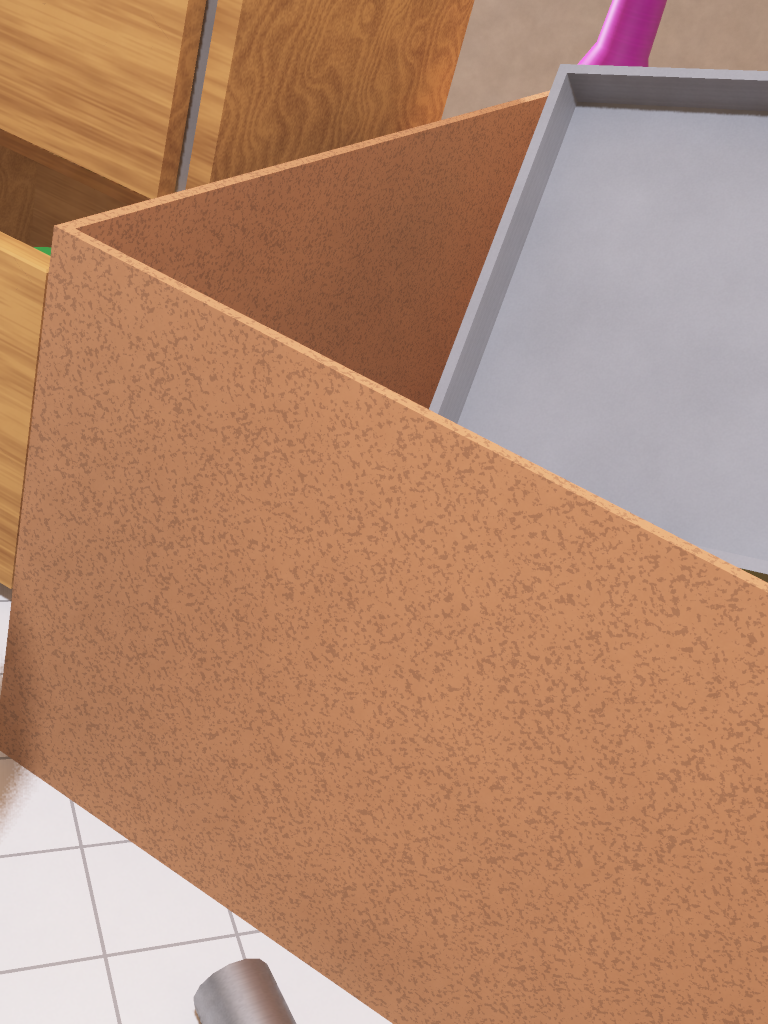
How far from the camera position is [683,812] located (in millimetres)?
334

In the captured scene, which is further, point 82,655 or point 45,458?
point 82,655

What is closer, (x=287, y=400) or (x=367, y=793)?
(x=287, y=400)

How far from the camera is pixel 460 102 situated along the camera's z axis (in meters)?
3.471

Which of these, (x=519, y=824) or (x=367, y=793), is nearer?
(x=519, y=824)

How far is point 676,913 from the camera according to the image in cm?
34.8

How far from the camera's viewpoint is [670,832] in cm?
33.9

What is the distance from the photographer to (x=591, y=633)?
32.7cm

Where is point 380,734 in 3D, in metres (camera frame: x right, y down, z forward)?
(-0.001, 0.068, 0.379)

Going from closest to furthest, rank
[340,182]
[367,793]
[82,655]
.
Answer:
[367,793], [82,655], [340,182]

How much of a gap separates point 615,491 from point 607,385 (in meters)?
0.039

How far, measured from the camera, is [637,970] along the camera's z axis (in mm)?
364

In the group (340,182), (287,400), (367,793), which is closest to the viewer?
(287,400)

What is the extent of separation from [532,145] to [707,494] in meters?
0.148

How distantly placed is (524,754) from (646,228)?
0.194 metres

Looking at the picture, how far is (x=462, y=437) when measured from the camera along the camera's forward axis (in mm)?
324

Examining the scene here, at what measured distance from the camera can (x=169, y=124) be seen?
1.598 feet

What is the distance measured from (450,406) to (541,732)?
12.7cm

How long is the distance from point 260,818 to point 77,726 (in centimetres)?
8.1

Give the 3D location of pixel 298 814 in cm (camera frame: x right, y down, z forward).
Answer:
(-2.9, 10.1, 41.1)

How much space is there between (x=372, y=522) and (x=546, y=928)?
13.7 cm

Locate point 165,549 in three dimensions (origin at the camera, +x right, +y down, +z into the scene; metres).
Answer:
(-0.070, 0.012, 0.395)

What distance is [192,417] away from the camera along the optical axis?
36.8 centimetres
